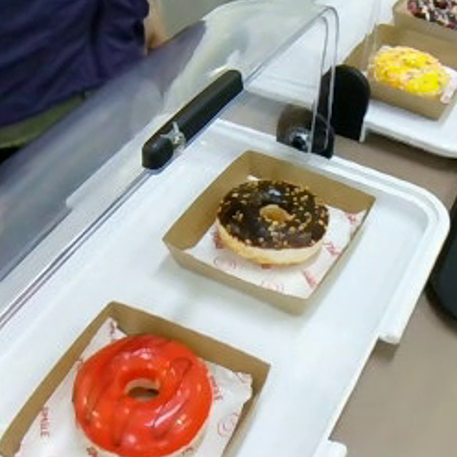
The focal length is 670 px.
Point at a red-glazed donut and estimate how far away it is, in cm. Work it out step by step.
Pixel: (140, 430)
Endpoints: (77, 375), (205, 418)
Apparent size = √((205 - 77)² + (418 - 375)²) = 135 px
Real size ≈ 8.9 cm
Distance from the camera = focal length · real size / apparent size = 670 · 8.9 / 135 = 44.2 cm
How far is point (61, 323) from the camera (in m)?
0.494
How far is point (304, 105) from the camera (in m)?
0.691
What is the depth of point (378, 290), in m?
0.545
